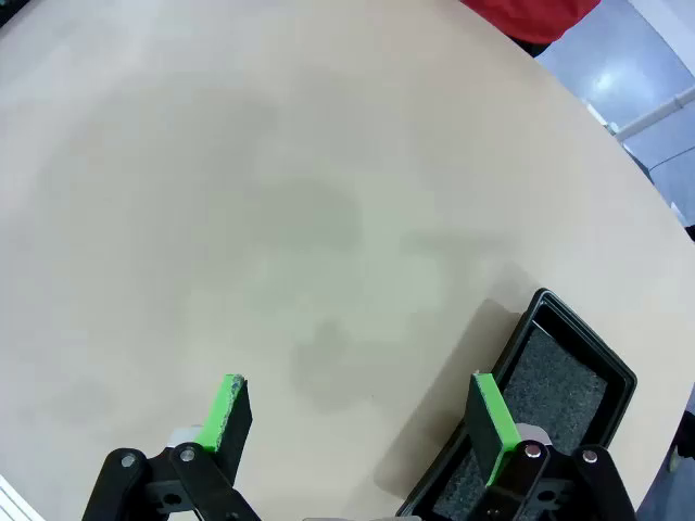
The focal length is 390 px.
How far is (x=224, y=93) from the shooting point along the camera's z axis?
264mm

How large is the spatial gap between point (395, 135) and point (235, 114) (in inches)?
4.75

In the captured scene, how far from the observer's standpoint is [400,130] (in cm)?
28.2

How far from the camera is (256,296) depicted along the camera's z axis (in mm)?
247

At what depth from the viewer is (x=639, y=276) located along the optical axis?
1.001 feet

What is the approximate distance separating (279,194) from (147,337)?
131 millimetres

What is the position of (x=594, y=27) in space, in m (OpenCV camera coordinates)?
(1.059, -1.042, 1.212)

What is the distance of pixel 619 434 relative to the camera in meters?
0.279

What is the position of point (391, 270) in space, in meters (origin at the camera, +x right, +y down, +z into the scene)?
(0.029, 0.001, 0.265)

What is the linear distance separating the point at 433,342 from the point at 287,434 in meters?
0.117

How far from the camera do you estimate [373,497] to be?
239mm

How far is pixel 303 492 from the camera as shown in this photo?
0.232 m

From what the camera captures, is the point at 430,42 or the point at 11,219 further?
the point at 430,42

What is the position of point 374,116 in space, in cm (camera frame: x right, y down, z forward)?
(1.9, -11.5, 28.1)

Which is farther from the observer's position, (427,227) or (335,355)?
(427,227)

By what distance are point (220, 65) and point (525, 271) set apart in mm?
287

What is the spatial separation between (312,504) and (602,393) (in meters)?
0.245

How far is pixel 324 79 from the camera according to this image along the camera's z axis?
0.915ft

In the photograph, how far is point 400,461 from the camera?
246 mm

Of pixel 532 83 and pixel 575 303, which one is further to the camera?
pixel 532 83

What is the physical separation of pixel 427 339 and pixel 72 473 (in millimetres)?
279
